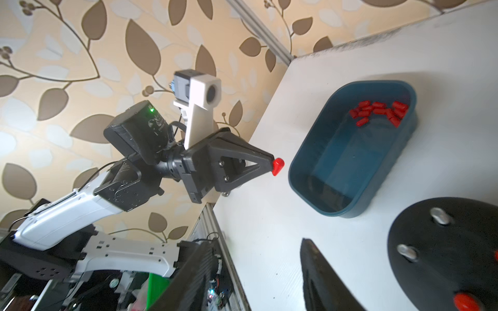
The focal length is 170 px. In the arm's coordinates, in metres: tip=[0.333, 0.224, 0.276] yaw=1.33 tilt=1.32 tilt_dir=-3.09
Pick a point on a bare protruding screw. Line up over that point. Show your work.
Bare protruding screw: pixel (441, 217)
Where the gripper would land: (410, 291)
Gap right in the image ≈ 0.074 m
Gap up in the image ≈ 0.037 m
Image right, in the arm's axes = (cos(yaw), sin(yaw)) = (cos(1.33), sin(1.33)) = (0.238, 0.971)
Image up, in the arm's axes = (-sin(yaw), cos(yaw)) = (-0.971, 0.238)
Move = gap right × image right + gap up × image up = 0.074 × (0.238, 0.971) + 0.037 × (-0.971, 0.238) = (-0.018, 0.081) m
New position = tip + move = (0.333, 0.224) + (-0.018, 0.081) = (0.315, 0.305) m
Length of the move = √((-0.018)² + 0.081²) = 0.083 m
Lined up before moving (within 0.02 m)? 0.083 ≥ 0.02, so no
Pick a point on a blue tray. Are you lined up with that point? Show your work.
Blue tray: pixel (345, 159)
Where the gripper would land: (410, 291)
Gap right in the image ≈ -0.011 m
Gap up in the image ≈ 0.216 m
Image right, in the arm's axes = (cos(yaw), sin(yaw)) = (cos(1.33), sin(1.33)) = (0.238, 0.971)
Image up, in the arm's axes = (-sin(yaw), cos(yaw)) = (-0.971, 0.238)
Move = gap right × image right + gap up × image up = -0.011 × (0.238, 0.971) + 0.216 × (-0.971, 0.238) = (-0.212, 0.041) m
New position = tip + move = (0.333, 0.224) + (-0.212, 0.041) = (0.121, 0.265) m
Length of the move = √((-0.212)² + 0.041²) = 0.216 m
Lined up (within 0.02 m)? 0.216 ≥ 0.02, so no
